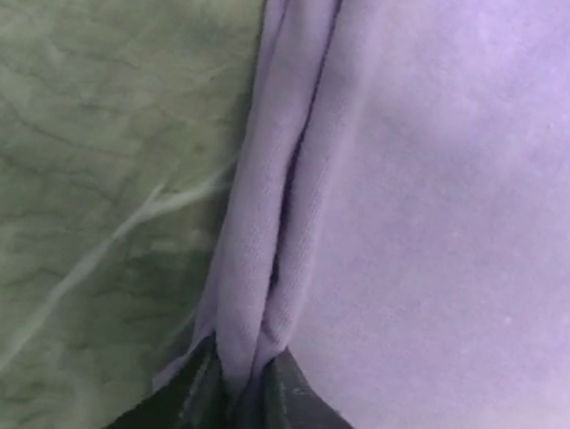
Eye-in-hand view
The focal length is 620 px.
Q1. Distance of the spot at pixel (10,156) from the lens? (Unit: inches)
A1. 4.6 in

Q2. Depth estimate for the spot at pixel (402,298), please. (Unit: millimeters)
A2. 161 mm

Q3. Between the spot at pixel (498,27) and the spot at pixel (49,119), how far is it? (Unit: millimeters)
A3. 99 mm

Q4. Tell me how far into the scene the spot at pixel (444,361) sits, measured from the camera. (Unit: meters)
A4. 0.175 m

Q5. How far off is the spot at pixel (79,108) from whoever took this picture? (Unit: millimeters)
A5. 119 mm

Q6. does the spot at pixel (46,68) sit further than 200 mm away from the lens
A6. no

